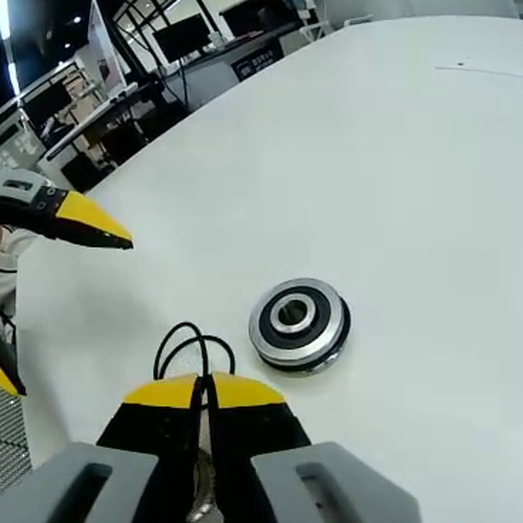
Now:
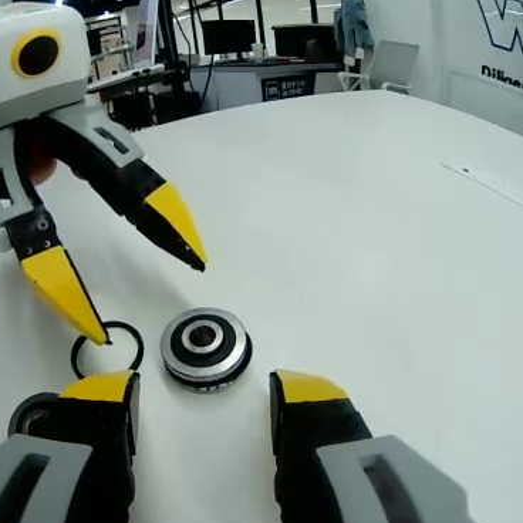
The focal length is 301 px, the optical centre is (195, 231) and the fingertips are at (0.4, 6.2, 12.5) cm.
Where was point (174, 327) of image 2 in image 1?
[259, 313]
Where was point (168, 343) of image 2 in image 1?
[257, 331]
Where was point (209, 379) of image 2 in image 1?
[313, 358]
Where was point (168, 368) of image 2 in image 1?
[264, 358]
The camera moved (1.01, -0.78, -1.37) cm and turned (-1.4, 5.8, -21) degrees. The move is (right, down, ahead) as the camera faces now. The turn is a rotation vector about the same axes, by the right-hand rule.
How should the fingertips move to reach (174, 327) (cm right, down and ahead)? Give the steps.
Same point in image 1: (259, 313)
Lens distortion: too large to triangulate
Depth by eye ≈ 14.5 cm
Right of the camera ≈ -1.1 cm
Down from the camera ≈ 4.8 cm
Offset = (right, down, depth) - fingertips = (-1.1, 4.8, 14.5) - (0.4, 6.2, 12.5) = (-1.5, -1.4, 2.0) cm
Between the fingers? no
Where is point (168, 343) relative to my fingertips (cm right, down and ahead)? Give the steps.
Same point in image 1: (257, 331)
Lens distortion: too large to triangulate
Depth by eye ≈ 13.8 cm
Right of the camera ≈ -1.3 cm
Down from the camera ≈ 5.4 cm
Offset = (right, down, depth) - fingertips = (-1.3, 5.4, 13.8) - (0.4, 6.2, 12.5) = (-1.7, -0.8, 1.3) cm
Between the fingers? maybe
